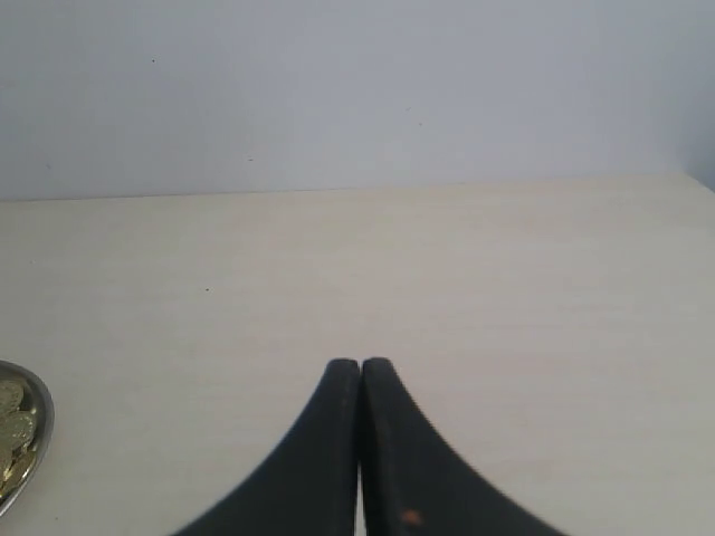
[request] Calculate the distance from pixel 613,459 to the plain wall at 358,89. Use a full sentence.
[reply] The segment joining pixel 613,459 and the plain wall at 358,89 has a length of 18 inches.
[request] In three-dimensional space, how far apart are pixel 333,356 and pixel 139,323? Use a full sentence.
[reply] The 3D distance between pixel 333,356 and pixel 139,323 comes to 7 inches.
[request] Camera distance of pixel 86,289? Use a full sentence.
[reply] Pixel 86,289 lies at roughly 20 inches from the camera.
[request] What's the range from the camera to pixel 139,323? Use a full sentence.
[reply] The distance between the lens and pixel 139,323 is 18 inches.
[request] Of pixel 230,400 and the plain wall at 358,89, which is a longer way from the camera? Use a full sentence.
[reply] Depth comparison of pixel 230,400 and the plain wall at 358,89: the farther is the plain wall at 358,89.
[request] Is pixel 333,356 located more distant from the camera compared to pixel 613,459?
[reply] yes
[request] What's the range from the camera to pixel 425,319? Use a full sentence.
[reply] From the viewpoint of this photo, pixel 425,319 is 18 inches away.
